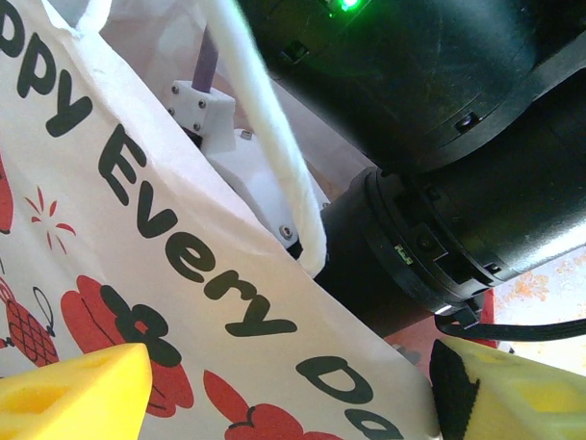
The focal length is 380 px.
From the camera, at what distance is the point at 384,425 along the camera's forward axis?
0.321 feet

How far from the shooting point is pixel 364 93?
0.265 feet

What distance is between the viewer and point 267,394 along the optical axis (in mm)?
112

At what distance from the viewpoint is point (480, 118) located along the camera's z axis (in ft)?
0.273

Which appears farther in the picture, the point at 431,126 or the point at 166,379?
the point at 166,379

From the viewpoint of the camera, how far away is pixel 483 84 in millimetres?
79

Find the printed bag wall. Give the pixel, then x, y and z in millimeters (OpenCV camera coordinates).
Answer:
[176,275], at (-34, 16, 109)

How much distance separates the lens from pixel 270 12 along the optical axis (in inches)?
2.89

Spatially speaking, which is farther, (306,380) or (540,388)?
(306,380)

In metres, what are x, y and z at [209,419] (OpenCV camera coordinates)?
(-0.029, 0.069, 0.129)

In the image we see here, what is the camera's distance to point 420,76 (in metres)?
0.078

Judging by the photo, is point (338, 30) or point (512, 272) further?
point (512, 272)

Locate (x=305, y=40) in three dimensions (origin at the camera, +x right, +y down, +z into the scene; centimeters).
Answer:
(0.2, -3.6, 7.5)

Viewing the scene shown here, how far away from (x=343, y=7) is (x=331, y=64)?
0.011m

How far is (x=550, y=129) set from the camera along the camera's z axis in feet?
0.309

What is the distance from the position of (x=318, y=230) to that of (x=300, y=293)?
0.016m

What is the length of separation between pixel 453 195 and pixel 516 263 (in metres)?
0.027

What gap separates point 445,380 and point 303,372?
1.44 inches
